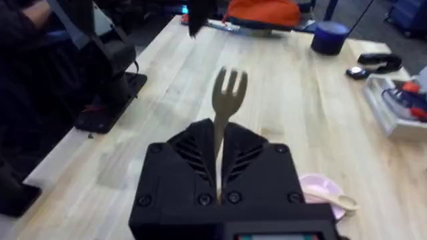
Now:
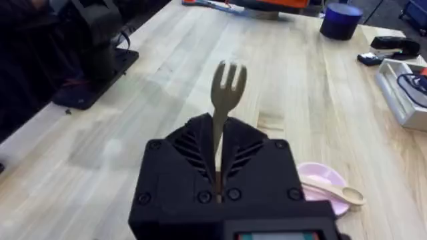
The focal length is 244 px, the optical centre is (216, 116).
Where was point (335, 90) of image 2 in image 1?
[328, 104]
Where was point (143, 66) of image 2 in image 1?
[152, 88]
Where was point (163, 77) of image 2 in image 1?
[172, 99]
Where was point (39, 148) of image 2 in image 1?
[69, 171]
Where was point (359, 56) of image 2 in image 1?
[347, 71]
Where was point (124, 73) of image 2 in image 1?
[136, 96]
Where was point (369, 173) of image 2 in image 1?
[361, 181]
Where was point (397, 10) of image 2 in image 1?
[382, 14]
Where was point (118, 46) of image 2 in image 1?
[127, 70]
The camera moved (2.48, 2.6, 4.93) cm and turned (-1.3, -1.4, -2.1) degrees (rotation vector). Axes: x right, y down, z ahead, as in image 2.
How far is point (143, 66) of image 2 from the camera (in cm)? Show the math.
In image 1: (152, 88)
Lens distortion: small
Without the rotation = (152, 88) rotated by (1.3, 1.4, 2.1) degrees = (159, 80)
Parallax in x = 159 - 143 = 16 px
Pixels from centre = 159 - 216 = -57 px
Depth = (focal length * move right - pixels from centre * move ahead) / parallax = (244 * 2.48 - (-57) * 4.93) / 16 = (605.12 - (-281.01)) / 16 = 886.13 / 16 = 55.4 cm
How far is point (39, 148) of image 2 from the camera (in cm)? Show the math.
In image 1: (69, 171)
Lens distortion: small
Without the rotation = (69, 171) rotated by (1.3, 1.4, 2.1) degrees = (76, 159)
Parallax in x = 76 - 39 = 37 px
Pixels from centre = 76 - 216 = -140 px
Depth = (focal length * move right - pixels from centre * move ahead) / parallax = (244 * 2.48 - (-140) * 4.93) / 37 = (605.12 - (-690.2)) / 37 = 1295.32 / 37 = 35.0 cm
